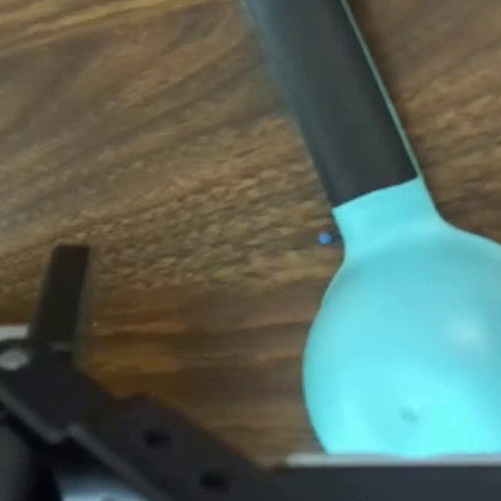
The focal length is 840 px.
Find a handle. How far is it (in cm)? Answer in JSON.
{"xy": [317, 55], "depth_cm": 20.2}
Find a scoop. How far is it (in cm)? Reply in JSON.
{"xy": [434, 382], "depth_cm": 17.2}
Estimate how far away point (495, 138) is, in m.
0.192
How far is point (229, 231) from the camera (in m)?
0.229
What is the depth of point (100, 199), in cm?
25.0
